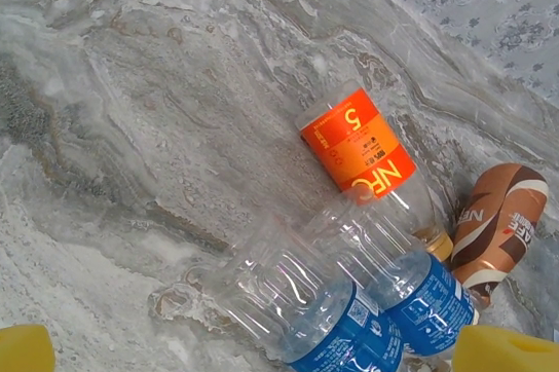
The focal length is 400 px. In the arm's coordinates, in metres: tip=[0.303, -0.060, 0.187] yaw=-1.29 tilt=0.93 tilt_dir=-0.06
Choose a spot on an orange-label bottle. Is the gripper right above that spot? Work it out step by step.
Orange-label bottle: at (355, 142)
Where the gripper would land: (132, 363)
Gap right in the picture ≈ 0.132 m
Gap up in the picture ≈ 0.151 m
Picture right, in the arm's axes = (cos(yaw), sin(yaw)) = (cos(-1.29), sin(-1.29)) = (0.277, -0.961)
Picture up, in the arm's axes = (-sin(yaw), cos(yaw)) = (0.961, 0.277)
Move = gap right · picture right + gap up · picture up = 0.132 · (0.277, -0.961) + 0.151 · (0.961, 0.277) = (0.182, -0.085) m
Target = tip + move = (0.303, -0.060) + (0.182, -0.085) = (0.485, -0.145) m
Length of the move = √(0.182² + (-0.085)²) = 0.201 m
Lined up (within 0.02 m)? 0.201 ≥ 0.02, so no
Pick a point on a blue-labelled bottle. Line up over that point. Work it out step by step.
Blue-labelled bottle: at (361, 237)
Where the gripper would land: (132, 363)
Gap right in the picture ≈ 0.128 m
Gap up in the picture ≈ 0.077 m
Picture right, in the arm's axes = (cos(yaw), sin(yaw)) = (cos(-1.29), sin(-1.29)) = (0.277, -0.961)
Picture up, in the arm's axes = (-sin(yaw), cos(yaw)) = (0.961, 0.277)
Move = gap right · picture right + gap up · picture up = 0.128 · (0.277, -0.961) + 0.077 · (0.961, 0.277) = (0.109, -0.102) m
Target = tip + move = (0.303, -0.060) + (0.109, -0.102) = (0.412, -0.162) m
Length of the move = √(0.109² + (-0.102)²) = 0.149 m
Already lined up (within 0.02 m)? 0.149 ≥ 0.02, so no
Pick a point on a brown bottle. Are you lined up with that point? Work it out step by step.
Brown bottle: at (498, 221)
Where the gripper would land: (132, 363)
Gap right in the picture ≈ 0.281 m
Gap up in the picture ≈ 0.114 m
Picture right, in the arm's axes = (cos(yaw), sin(yaw)) = (cos(-1.29), sin(-1.29)) = (0.277, -0.961)
Picture up, in the arm's axes = (-sin(yaw), cos(yaw)) = (0.961, 0.277)
Move = gap right · picture right + gap up · picture up = 0.281 · (0.277, -0.961) + 0.114 · (0.961, 0.277) = (0.187, -0.238) m
Target = tip + move = (0.303, -0.060) + (0.187, -0.238) = (0.490, -0.298) m
Length of the move = √(0.187² + (-0.238)²) = 0.303 m
Lined up (within 0.02 m)? 0.303 ≥ 0.02, so no
